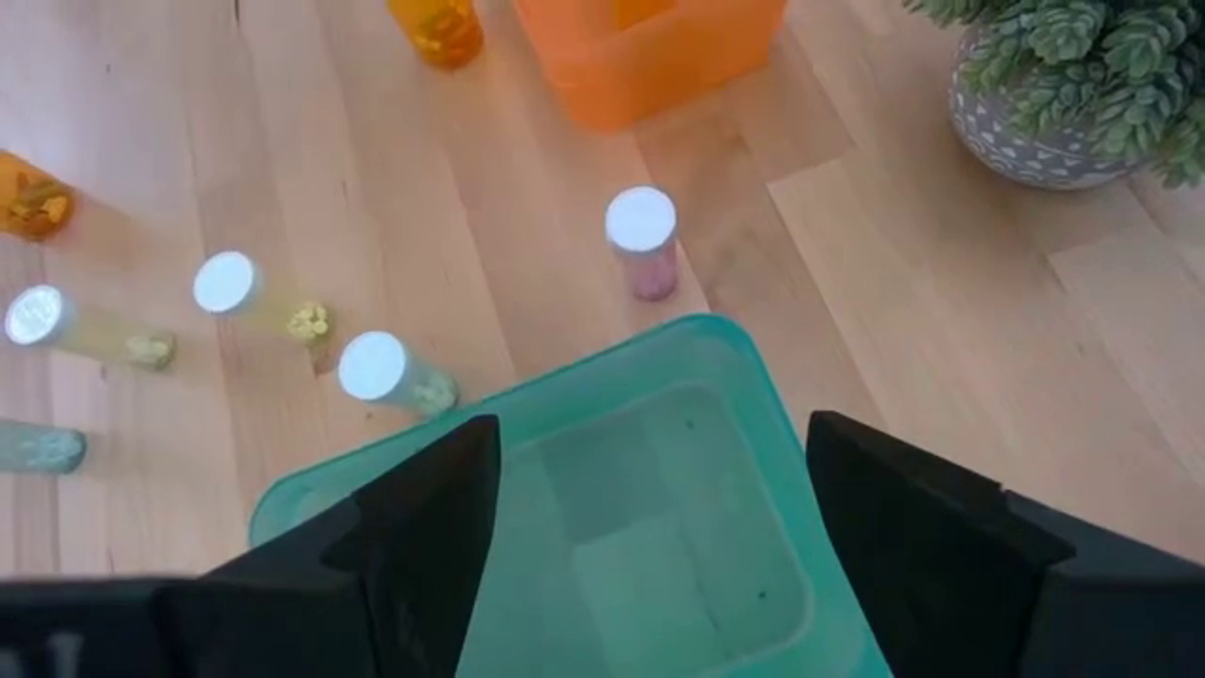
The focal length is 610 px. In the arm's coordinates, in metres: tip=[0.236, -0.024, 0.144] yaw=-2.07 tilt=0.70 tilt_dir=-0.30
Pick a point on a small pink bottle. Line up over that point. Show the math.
Small pink bottle: pixel (642, 238)
Spot straight below the gripper: (688, 501)
Error right in the picture ≈ -0.010 m
Error up in the picture ≈ 0.090 m
Picture right, in the arm's axes = (cos(yaw), sin(yaw)) = (cos(-2.07), sin(-2.07)) = (-0.479, -0.878)
Picture up, in the arm's axes = (-sin(yaw), cos(yaw)) = (0.878, -0.479)
Move = error right × picture right + error up × picture up = -0.010 × (-0.479, -0.878) + 0.090 × (0.878, -0.479) = (0.084, -0.034) m
New position = tip + move = (0.236, -0.024) + (0.084, -0.034) = (0.320, -0.058) m
Distance to move = √(0.084² + (-0.034)²) = 0.091 m
Lined up to begin with (within 0.02 m)? 0.091 ≥ 0.02, so no
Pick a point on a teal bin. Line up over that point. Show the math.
Teal bin: pixel (658, 528)
Spot straight below the gripper: (688, 501)
Error right in the picture ≈ -0.012 m
Error up in the picture ≈ -0.011 m
Picture right, in the arm's axes = (cos(yaw), sin(yaw)) = (cos(-2.07), sin(-2.07)) = (-0.479, -0.878)
Picture up, in the arm's axes = (-sin(yaw), cos(yaw)) = (0.878, -0.479)
Move = error right × picture right + error up × picture up = -0.012 × (-0.479, -0.878) + (-0.011) × (0.878, -0.479) = (-0.004, 0.016) m
New position = tip + move = (0.236, -0.024) + (-0.004, 0.016) = (0.232, -0.008) m
Distance to move = √((-0.004)² + 0.016²) = 0.016 m
Lined up to begin with (within 0.02 m)? 0.016 < 0.02, so yes
